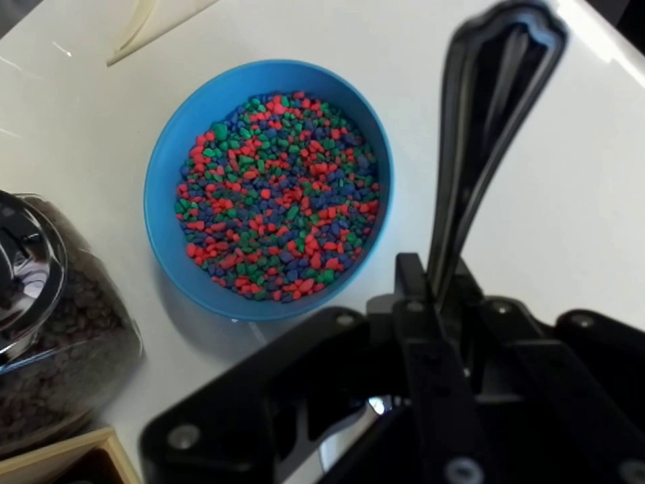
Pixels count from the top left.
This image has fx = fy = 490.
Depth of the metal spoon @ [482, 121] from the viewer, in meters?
Around 0.111 meters
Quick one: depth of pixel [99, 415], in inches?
Around 16.1 inches
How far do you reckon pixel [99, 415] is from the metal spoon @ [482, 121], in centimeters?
Around 40.6 centimeters
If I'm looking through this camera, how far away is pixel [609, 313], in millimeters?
Around 317 millimeters
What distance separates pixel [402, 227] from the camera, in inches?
Around 14.2 inches
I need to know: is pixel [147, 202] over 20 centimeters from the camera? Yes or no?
Yes
